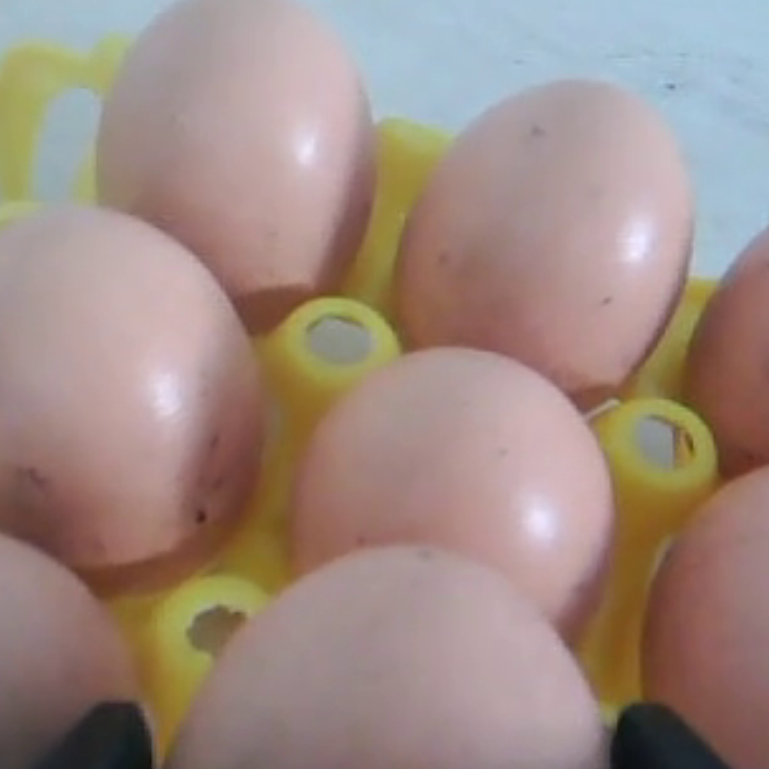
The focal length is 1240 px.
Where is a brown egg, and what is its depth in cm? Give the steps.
Position in the image: (547, 236)
Edges: (429, 183), (683, 277)
Size in pixels = sqrt((683 - 429)^2 + (277 - 183)^2) = 271 px
Real size: about 3.7 cm
Distance = focal length * real size / size in pixels = 1240 * 3.7 / 271 = 16.9 cm
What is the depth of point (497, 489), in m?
0.137
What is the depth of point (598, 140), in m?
0.166
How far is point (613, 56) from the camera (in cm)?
28.8
